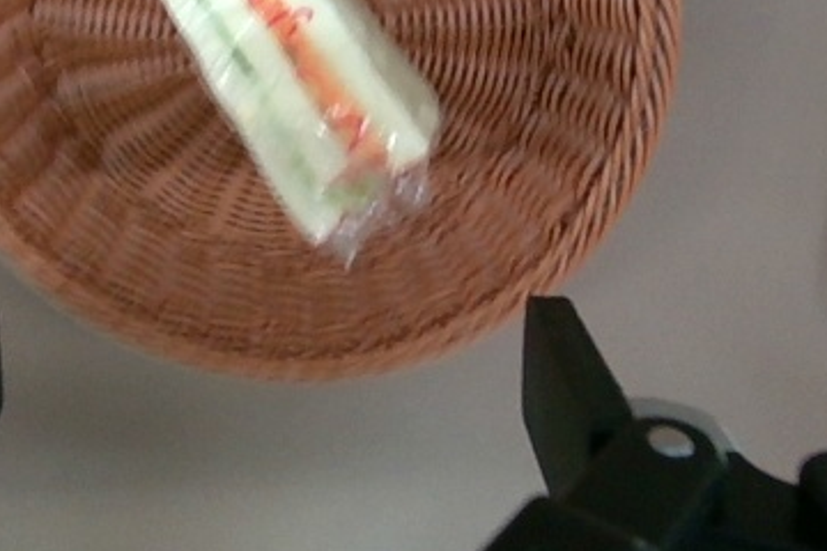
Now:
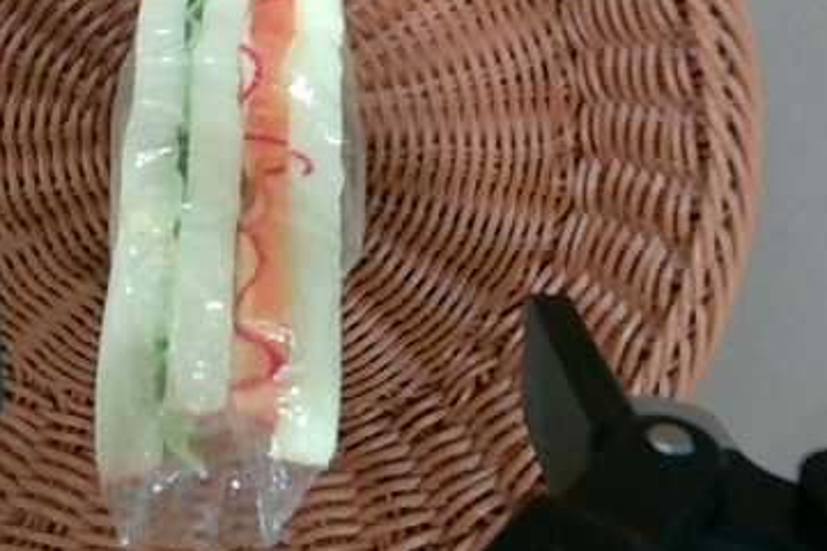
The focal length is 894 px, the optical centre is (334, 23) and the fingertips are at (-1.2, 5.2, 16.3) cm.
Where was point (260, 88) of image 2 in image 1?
out of view
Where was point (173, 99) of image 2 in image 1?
[217, 37]
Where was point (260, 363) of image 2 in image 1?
[351, 133]
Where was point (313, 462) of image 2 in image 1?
[416, 156]
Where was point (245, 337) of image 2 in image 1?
[337, 127]
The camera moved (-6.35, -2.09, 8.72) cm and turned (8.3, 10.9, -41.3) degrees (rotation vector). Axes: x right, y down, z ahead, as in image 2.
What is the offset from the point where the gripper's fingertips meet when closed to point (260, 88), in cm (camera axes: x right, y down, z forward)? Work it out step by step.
In image 1: out of view, so can't triangulate
Depth ≈ 20.7 cm
Right of the camera = (x − centre x) × depth / focal length = (260 − 334) × 20.7 / 894 = -1.7 cm
Down from the camera = (y − centre y) × depth / focal length = (88 − 23) × 20.7 / 894 = 1.5 cm
Offset = (right, down, depth) − fingertips = (-1.7, 1.5, 20.7) − (-1.2, 5.2, 16.3) = (-0.5, -3.7, 4.4) cm
If I closed now, would that point be between the fingertips? no
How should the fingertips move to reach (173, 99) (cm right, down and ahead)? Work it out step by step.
In image 1: (217, 37)
Lens distortion: small
Without the rotation = (217, 37) rotated by (-8.3, -10.9, 41.3) degrees = (26, 14)
Shift in x = 26 − 173 = -147 px
Pixels from centre = 26 − 334 = -308 px
Depth = (focal length × move right − pixels from centre × move ahead) / shift = (894 × (-6.35) − (-308) × 8.72) / (-147) = (-5676.9 − (-2685.76)) / (-147) = -2991.14 / (-147) = 20.3 cm
Right of the camera = (x − centre x) × depth / focal length = (173 − 334) × 20.3 / 894 = -3.7 cm
Down from the camera = (y − centre y) × depth / focal length = (99 − 23) × 20.3 / 894 = 1.7 cm
Offset = (right, down, depth) − fingertips = (-3.7, 1.7, 20.3) − (-1.2, 5.2, 16.3) = (-2.5, -3.5, 4.0) cm
If I closed now, would that point be between the fingertips? no
